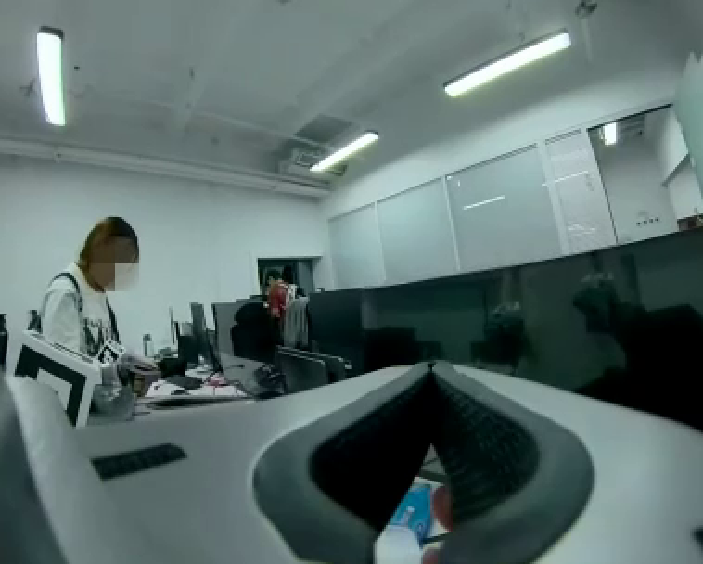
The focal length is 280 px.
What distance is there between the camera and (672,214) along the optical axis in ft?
4.84

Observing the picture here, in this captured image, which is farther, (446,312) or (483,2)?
(483,2)

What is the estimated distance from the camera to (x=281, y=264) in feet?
15.42

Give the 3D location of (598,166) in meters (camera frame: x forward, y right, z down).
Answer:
(1.758, 2.237, -1.014)

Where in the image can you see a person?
(88, 303)

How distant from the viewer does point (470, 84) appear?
1.94 meters

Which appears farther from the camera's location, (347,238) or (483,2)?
(347,238)

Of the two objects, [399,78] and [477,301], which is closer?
[477,301]

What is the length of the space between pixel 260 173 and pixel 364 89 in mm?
1913

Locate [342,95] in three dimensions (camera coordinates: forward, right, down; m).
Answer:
(3.185, -0.241, -2.372)

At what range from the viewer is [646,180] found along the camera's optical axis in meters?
1.60

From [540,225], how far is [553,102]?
133.4 centimetres

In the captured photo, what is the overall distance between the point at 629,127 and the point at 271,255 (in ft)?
16.27

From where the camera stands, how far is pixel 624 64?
50.61 inches

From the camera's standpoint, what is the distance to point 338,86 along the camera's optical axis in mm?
2776

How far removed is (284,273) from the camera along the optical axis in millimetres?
4750

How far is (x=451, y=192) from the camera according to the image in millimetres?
3026

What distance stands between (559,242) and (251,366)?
2645mm
